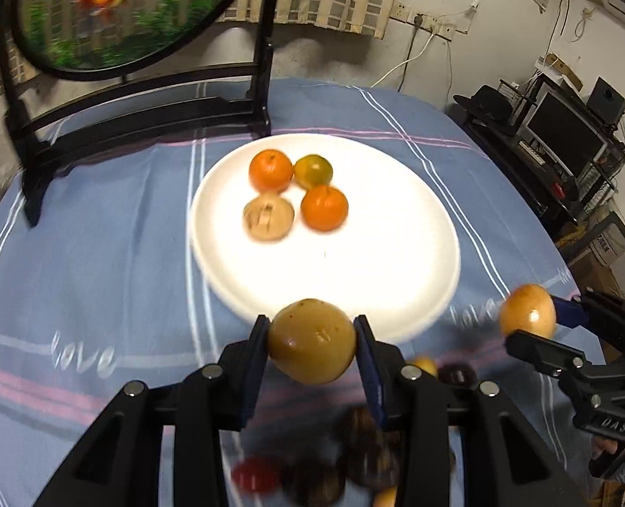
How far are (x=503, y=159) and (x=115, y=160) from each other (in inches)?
46.85

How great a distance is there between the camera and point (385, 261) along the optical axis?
0.25 meters

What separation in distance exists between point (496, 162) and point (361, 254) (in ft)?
3.32

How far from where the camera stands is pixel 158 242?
219 mm

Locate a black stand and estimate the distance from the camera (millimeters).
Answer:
(136, 120), 253 millimeters

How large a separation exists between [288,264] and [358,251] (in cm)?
6.8

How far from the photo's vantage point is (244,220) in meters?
0.22

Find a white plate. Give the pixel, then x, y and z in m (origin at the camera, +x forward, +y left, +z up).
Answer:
[354, 281], at (0.232, -0.037, -0.025)

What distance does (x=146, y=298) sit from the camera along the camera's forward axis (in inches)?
7.43

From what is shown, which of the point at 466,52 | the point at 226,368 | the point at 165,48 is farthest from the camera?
the point at 466,52

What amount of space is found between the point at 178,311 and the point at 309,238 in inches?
5.23

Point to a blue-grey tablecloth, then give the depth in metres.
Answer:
[91, 281], 0.181 metres

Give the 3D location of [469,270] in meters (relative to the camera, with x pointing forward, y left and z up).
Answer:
(0.263, -0.175, -0.019)

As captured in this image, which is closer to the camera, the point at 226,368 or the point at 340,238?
the point at 226,368

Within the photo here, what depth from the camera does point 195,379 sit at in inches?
2.85

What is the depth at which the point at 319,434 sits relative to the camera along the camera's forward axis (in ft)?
0.52

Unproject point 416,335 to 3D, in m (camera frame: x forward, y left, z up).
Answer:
(0.216, -0.091, -0.072)

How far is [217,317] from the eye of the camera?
19.5 cm

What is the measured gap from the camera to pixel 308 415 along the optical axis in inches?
6.54

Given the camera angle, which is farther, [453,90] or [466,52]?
[453,90]
